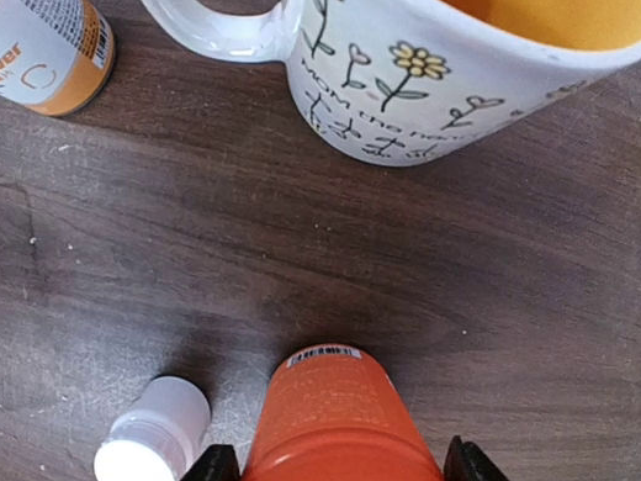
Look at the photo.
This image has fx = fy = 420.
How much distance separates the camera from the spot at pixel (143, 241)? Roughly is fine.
It's roughly 17 centimetres from the lens.
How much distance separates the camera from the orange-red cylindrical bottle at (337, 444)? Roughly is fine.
It's roughly 8 centimetres from the lens.
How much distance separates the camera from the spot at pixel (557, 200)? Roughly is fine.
It's roughly 18 centimetres from the lens.
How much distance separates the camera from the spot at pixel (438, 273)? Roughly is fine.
It's roughly 17 centimetres from the lens.
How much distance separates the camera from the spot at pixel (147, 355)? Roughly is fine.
It's roughly 17 centimetres from the lens.
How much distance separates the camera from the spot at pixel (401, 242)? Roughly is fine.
It's roughly 17 centimetres from the lens.
